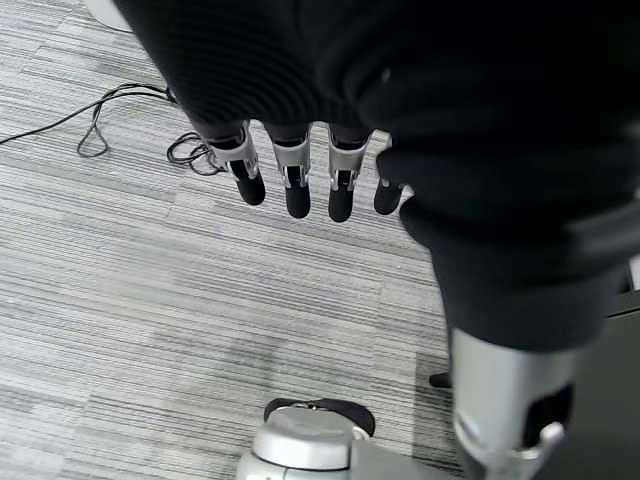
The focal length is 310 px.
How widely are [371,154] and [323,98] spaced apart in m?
0.71

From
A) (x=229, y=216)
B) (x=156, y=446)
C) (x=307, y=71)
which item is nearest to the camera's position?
(x=307, y=71)

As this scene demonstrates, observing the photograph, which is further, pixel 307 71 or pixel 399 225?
pixel 399 225

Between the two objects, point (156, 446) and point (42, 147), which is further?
point (42, 147)

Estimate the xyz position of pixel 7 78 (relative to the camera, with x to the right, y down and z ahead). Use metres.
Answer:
(-0.741, -0.419, 0.716)

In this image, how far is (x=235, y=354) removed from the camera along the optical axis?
1.770ft

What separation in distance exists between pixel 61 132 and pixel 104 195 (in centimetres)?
20.0

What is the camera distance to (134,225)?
2.013 feet

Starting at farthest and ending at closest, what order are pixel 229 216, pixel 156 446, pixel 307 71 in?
pixel 229 216
pixel 156 446
pixel 307 71

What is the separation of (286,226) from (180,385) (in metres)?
0.34

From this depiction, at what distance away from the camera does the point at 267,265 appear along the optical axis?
1.995 ft

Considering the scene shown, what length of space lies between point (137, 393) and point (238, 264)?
262 mm

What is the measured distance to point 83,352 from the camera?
519mm

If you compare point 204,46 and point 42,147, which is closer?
point 204,46

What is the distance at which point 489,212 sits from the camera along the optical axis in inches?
2.26

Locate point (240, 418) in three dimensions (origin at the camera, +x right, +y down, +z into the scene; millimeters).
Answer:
(-138, 255, 505)

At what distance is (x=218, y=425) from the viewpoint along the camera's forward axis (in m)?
0.50

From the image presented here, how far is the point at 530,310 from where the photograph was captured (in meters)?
0.06

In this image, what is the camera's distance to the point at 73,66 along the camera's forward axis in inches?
29.52

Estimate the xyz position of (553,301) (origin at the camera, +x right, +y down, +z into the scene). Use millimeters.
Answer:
(45, 8, 63)

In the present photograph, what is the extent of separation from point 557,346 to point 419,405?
0.55 m

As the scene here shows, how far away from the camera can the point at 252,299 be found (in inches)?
22.85

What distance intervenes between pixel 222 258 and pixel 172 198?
0.17 m
